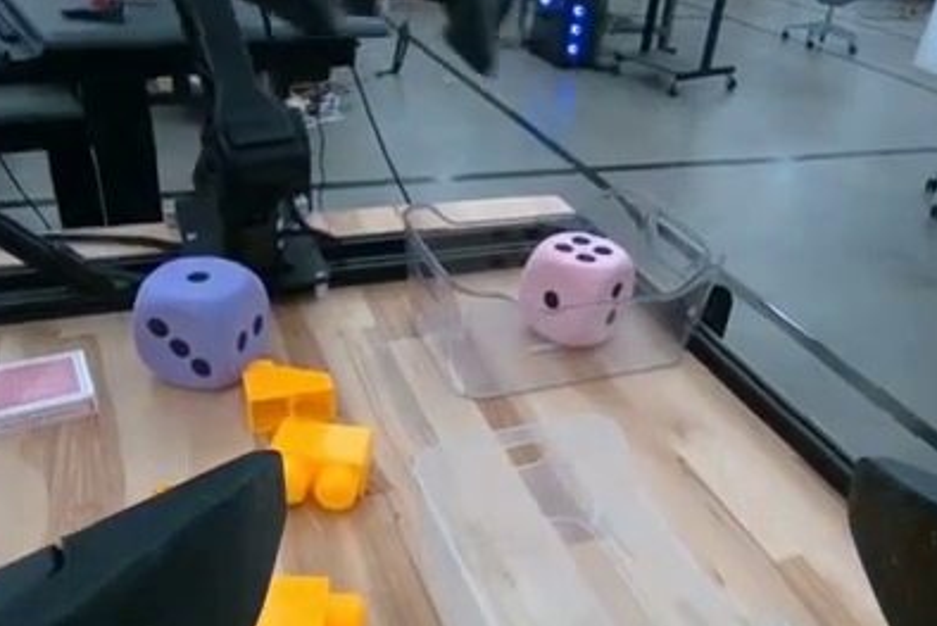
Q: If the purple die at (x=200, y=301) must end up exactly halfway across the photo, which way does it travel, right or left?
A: Right
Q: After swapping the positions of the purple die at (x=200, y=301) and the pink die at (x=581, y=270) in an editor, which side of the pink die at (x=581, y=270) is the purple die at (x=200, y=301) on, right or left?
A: Right
